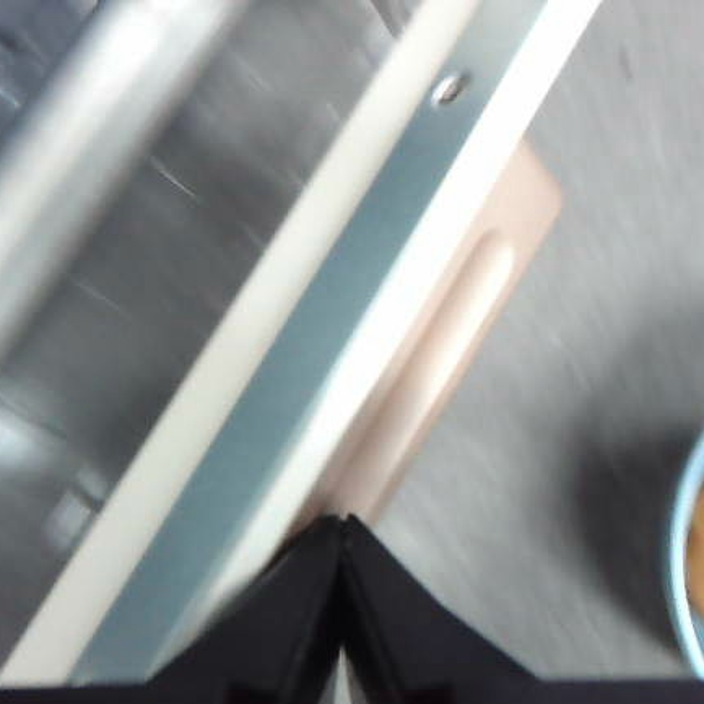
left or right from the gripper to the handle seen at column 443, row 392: right
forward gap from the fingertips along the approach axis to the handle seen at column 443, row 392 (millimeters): 29
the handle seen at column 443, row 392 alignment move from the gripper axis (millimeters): right: 19 / up: 21
